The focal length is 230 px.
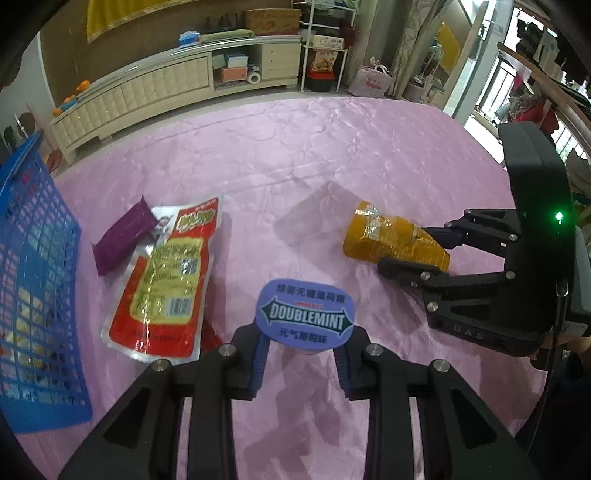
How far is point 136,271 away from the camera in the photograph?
150mm

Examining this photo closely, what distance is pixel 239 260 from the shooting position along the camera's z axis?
0.573 feet

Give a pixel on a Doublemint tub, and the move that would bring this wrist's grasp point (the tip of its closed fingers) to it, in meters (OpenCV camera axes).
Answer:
[306,317], offset (0.003, -0.013, -0.061)

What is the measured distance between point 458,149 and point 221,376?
475mm

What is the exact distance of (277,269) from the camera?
17.4 centimetres

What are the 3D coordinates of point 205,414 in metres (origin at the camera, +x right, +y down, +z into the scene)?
(-0.025, 0.045, 0.045)

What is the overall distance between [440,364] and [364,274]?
119mm

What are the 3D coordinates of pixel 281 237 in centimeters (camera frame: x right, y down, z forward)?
(-1.4, -0.9, 18.9)

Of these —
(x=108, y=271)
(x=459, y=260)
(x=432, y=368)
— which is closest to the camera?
(x=432, y=368)

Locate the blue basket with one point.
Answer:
(33,221)

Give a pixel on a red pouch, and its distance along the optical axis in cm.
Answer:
[162,280], 14.7 cm

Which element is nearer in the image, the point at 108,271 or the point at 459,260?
the point at 108,271

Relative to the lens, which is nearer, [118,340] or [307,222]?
[118,340]

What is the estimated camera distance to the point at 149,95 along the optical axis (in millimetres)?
863

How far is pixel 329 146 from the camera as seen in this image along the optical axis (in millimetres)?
262

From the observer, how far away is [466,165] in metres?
0.294

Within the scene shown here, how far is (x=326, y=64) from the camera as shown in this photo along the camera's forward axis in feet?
3.702

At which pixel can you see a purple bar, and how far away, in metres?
[123, 240], 0.161 metres

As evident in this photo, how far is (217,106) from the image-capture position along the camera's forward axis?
42.71 inches

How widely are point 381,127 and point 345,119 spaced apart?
0.058 metres

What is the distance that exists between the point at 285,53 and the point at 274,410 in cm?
158.5

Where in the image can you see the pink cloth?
(332, 155)
